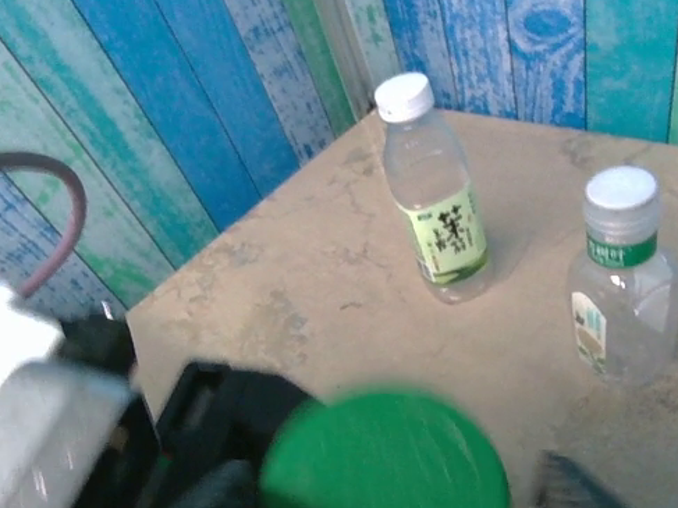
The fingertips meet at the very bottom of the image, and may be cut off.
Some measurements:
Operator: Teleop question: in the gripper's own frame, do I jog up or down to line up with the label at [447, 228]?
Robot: down
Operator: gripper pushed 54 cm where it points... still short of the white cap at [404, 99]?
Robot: nope
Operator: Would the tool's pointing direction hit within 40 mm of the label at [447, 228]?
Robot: nope
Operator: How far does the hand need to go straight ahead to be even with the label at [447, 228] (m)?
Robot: 0.343
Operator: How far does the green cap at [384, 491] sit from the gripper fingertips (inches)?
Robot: 0.6
